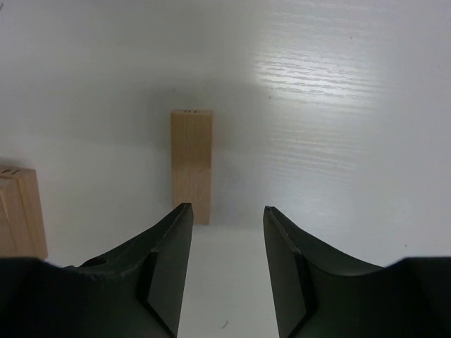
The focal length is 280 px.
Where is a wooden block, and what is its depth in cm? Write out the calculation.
Position in the image: (192, 126)
Endpoints: (172, 167), (211, 167)
Size in pixels = 211 - 172 = 39 px
Actual size ~ 2.4 cm
Distance = focal length * actual size / size in pixels = 280 * 2.4 / 39 = 17.2 cm
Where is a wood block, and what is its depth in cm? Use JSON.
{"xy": [17, 235], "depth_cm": 17.9}
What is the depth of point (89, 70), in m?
0.162
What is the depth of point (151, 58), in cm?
16.0
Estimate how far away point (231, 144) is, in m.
0.179
